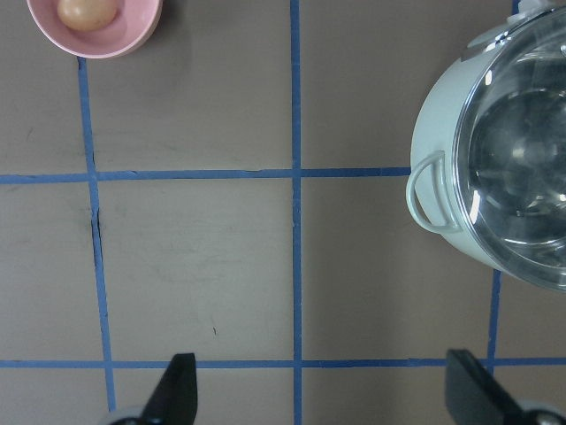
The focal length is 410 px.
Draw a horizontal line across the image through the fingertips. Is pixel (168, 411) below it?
Yes.
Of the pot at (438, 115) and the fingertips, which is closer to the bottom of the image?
The fingertips are closer to the bottom edge than the pot at (438, 115).
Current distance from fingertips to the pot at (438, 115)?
11.4 inches from the fingertips.
